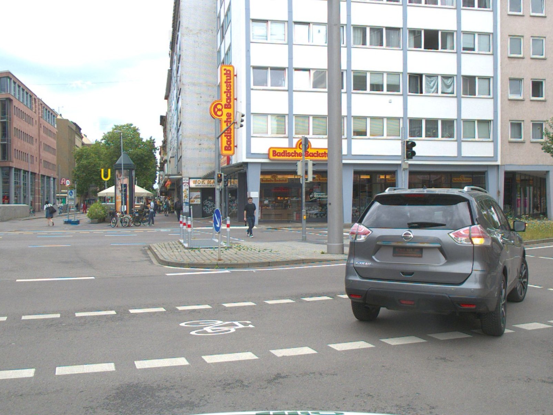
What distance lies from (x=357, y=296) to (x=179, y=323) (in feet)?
7.50

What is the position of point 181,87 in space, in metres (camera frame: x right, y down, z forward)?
(-8.16, -9.85, 47.89)

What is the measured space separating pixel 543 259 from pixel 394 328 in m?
9.95

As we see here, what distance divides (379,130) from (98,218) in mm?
22921

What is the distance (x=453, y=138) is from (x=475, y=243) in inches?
1322

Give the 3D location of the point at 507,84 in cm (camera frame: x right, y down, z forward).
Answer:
(1772, -897, 4290)

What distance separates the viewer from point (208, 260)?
1436cm

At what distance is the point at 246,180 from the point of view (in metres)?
35.4

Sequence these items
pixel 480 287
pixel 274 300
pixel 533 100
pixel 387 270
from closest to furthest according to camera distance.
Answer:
pixel 480 287, pixel 387 270, pixel 274 300, pixel 533 100

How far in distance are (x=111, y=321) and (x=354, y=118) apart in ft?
101

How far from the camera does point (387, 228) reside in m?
6.22

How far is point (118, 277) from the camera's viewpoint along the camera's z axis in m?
11.7

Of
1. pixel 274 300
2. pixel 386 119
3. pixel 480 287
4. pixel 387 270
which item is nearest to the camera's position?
pixel 480 287

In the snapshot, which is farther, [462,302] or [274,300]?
[274,300]

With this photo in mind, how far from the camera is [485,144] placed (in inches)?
1500

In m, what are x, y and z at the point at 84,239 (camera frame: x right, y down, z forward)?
(-8.36, 1.34, 24.28)

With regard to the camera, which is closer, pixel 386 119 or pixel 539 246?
pixel 539 246

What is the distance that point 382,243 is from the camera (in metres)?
6.28

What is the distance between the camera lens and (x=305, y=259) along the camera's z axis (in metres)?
14.6

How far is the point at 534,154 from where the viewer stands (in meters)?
39.3

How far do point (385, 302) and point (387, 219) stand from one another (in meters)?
1.10

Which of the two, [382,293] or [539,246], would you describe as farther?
[539,246]

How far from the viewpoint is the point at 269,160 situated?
3494 centimetres
